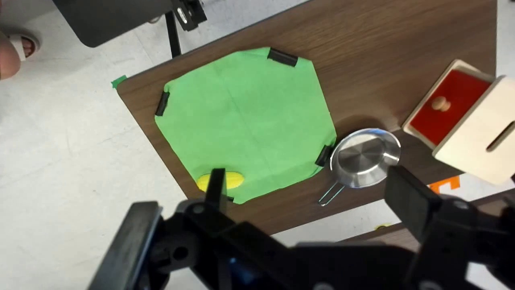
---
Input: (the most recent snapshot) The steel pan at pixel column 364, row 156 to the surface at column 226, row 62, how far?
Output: 32 centimetres
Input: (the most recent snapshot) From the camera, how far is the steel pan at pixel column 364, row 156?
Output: 58 centimetres
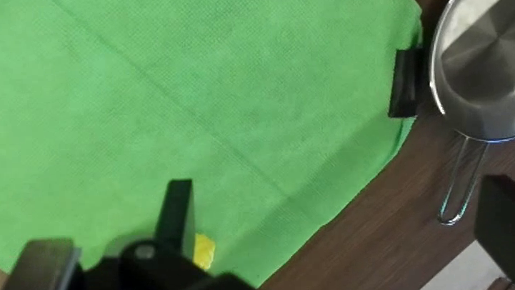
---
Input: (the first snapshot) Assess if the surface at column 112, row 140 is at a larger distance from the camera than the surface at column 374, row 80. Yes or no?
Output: Yes
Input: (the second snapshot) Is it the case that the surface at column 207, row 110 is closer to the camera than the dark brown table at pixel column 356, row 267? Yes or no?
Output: Yes
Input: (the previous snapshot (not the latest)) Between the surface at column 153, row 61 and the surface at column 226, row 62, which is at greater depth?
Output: The surface at column 153, row 61
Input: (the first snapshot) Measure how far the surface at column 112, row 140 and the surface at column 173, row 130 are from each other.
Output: 97 centimetres
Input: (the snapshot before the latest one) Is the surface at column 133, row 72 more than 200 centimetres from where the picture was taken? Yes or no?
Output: No
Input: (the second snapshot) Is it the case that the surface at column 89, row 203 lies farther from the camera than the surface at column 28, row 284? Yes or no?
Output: Yes
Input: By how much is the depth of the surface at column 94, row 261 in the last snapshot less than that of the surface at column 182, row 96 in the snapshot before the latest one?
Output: 18 centimetres
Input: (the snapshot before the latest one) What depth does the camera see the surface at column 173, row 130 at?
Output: 55 centimetres
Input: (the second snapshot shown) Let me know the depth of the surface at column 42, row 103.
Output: 29 centimetres
